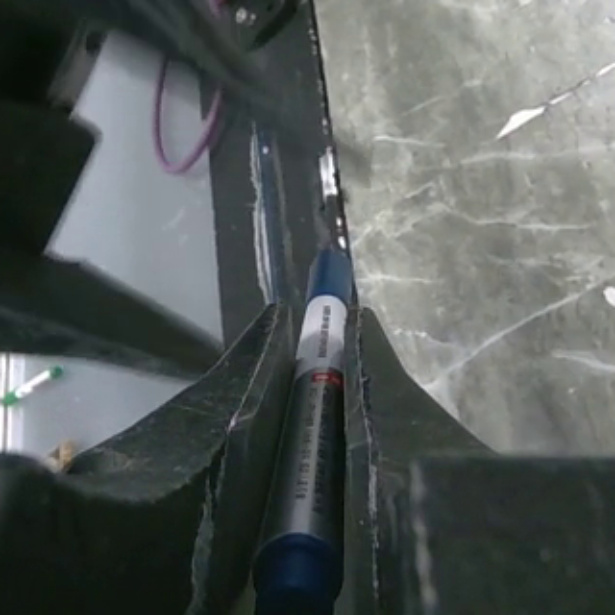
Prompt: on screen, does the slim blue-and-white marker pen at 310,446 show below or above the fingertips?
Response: below

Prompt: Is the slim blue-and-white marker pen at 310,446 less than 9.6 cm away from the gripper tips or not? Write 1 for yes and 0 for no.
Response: 1

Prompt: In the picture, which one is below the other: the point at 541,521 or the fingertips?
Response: the point at 541,521

